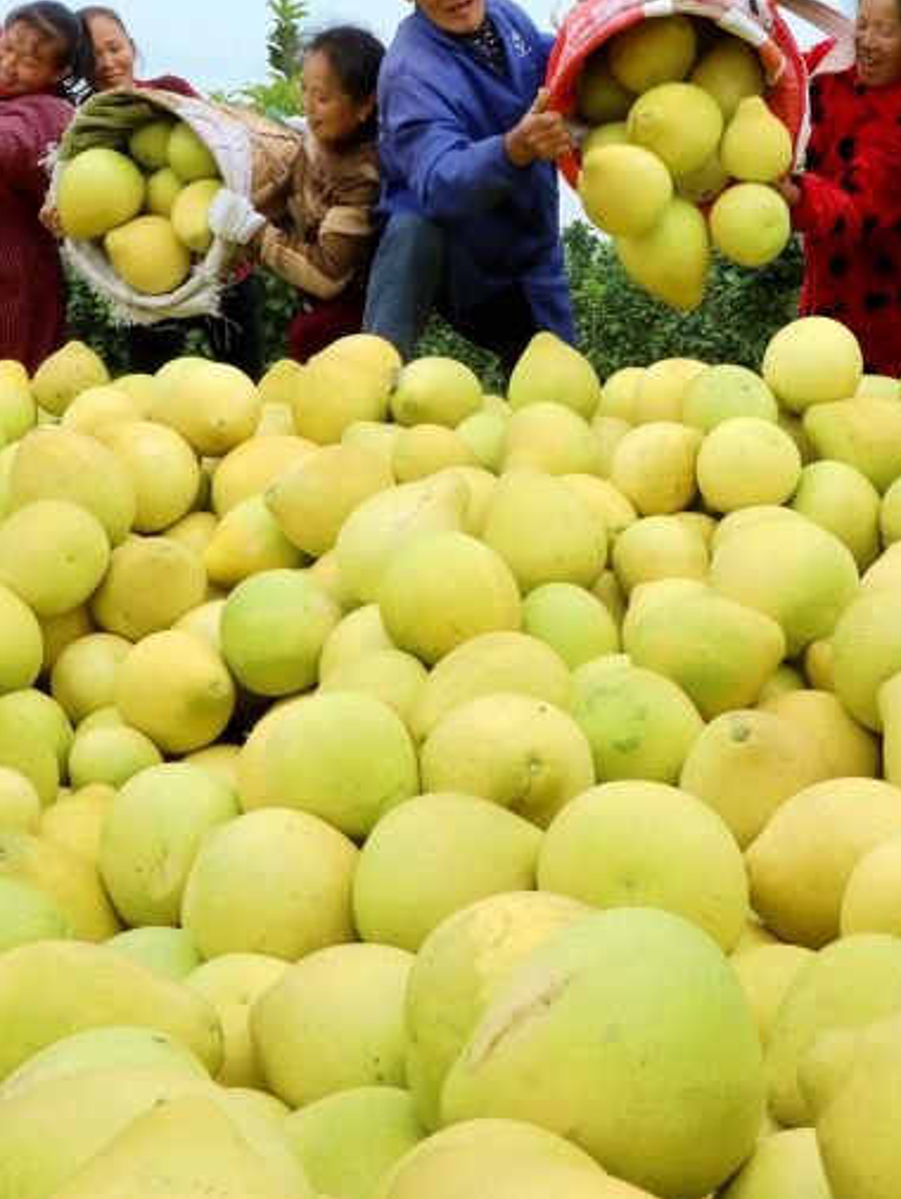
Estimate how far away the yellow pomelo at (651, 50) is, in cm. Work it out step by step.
Edges: (608, 68), (697, 36)
Actual size ≈ 19.5 cm
Size in the image = √((697 − 608)² + (68 − 36)²) = 95 px
Focal length ≈ 1590 px
Distance from the camera = focal length × actual size / size in the image = 1590 × 19.5 / 95 = 326.4 cm
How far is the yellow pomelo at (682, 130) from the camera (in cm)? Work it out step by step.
Edges: (642, 94), (716, 156)
Actual size ≈ 19.2 cm
Size in the image = √((716 − 642)² + (156 − 94)²) = 97 px
Distance from the camera = focal length × actual size / size in the image = 1590 × 19.2 / 97 = 314.7 cm
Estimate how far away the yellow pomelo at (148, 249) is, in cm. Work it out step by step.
Edges: (129, 220), (172, 292)
Actual size ≈ 20.4 cm
Size in the image = √((172 − 129)² + (292 − 220)²) = 84 px
Distance from the camera = focal length × actual size / size in the image = 1590 × 20.4 / 84 = 386.1 cm
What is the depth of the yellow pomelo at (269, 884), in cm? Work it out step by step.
Edges: (183, 888), (353, 888)
Actual size ≈ 18.9 cm
Size in the image = 353 − 183 = 170 px
Distance from the camera = focal length × actual size / size in the image = 1590 × 18.9 / 170 = 176.8 cm
